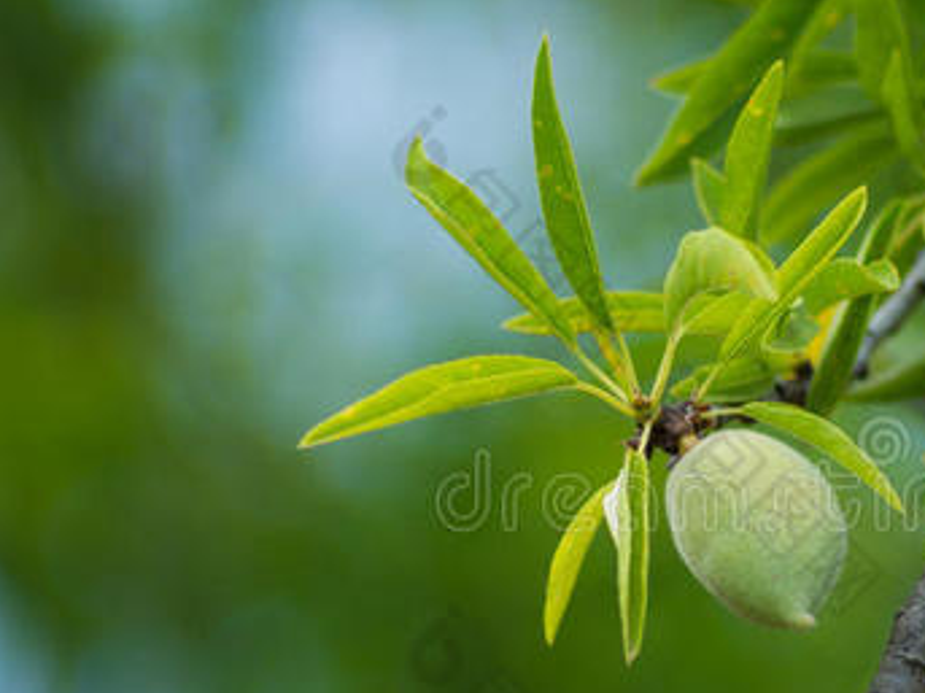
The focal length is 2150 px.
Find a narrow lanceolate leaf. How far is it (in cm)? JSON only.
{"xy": [564, 198], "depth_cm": 29.4}
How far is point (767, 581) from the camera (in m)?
0.293
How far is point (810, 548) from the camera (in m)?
0.296
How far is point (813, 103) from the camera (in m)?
0.406
